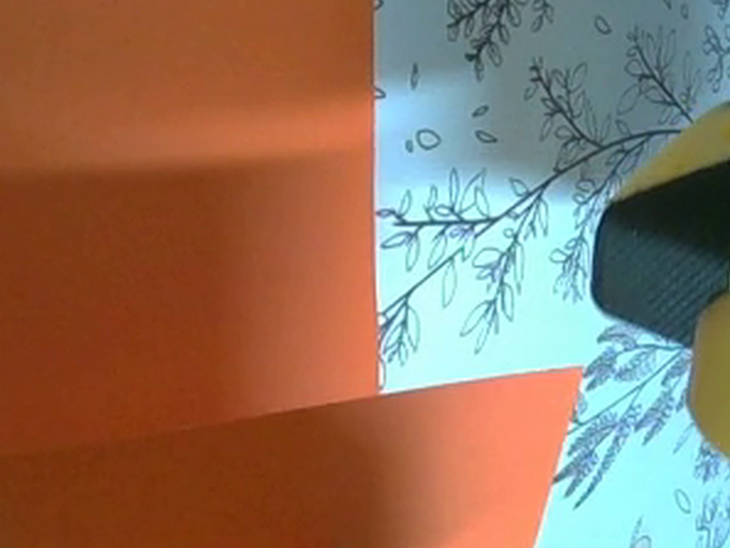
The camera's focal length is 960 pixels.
Could you estimate how far pixel (689, 396) is from the camera?
Answer: 9.4cm
Measure the straight-line distance from pixel (180, 52) to pixel (35, 50).
Answer: 1.7cm
At what distance from the camera does pixel (699, 183) appear?
Answer: 12.3cm
Give the depth of pixel (662, 328) relative to the camera.
Answer: 12.9cm
